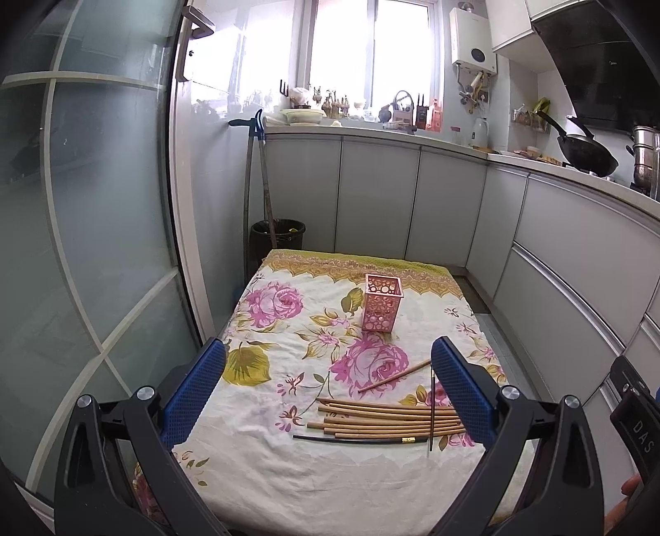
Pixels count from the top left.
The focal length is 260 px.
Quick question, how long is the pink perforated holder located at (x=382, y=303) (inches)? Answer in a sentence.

Judging from the image, the pink perforated holder located at (x=382, y=303) is about 5.0 inches long.

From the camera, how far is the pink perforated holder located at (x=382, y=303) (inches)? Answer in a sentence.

Measured from the camera, the pink perforated holder located at (x=382, y=303) is 19.8 inches away.

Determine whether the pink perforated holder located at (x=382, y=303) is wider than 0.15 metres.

no

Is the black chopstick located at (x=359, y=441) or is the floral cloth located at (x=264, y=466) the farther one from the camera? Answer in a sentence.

Comparing the floral cloth located at (x=264, y=466) and the black chopstick located at (x=359, y=441), the more distant object is the black chopstick.

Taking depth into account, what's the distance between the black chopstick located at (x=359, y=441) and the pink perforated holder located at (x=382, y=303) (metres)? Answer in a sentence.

The vector from the black chopstick located at (x=359, y=441) to the pink perforated holder located at (x=382, y=303) has a length of 0.275 metres.

